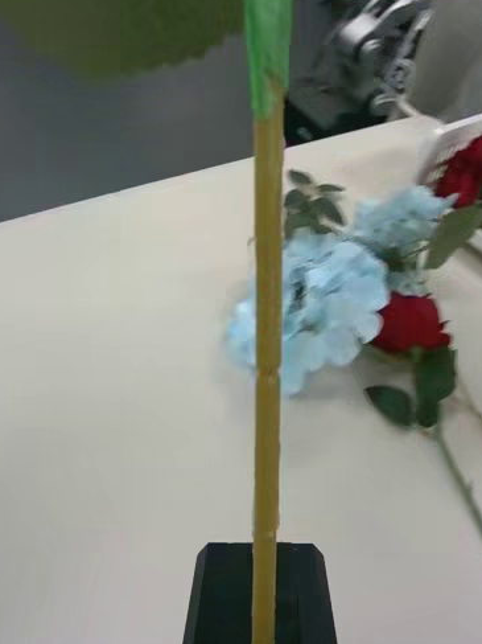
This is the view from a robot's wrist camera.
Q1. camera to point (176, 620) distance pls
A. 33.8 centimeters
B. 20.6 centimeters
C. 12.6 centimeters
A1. A.

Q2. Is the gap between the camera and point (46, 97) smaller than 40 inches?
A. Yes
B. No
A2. B.

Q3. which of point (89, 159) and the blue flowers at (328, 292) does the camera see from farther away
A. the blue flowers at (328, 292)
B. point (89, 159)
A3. B.

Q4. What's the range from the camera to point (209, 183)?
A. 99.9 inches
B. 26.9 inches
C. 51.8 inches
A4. B.

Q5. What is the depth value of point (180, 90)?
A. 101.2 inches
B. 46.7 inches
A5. A.

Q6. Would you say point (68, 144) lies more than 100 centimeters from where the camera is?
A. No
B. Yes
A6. B.

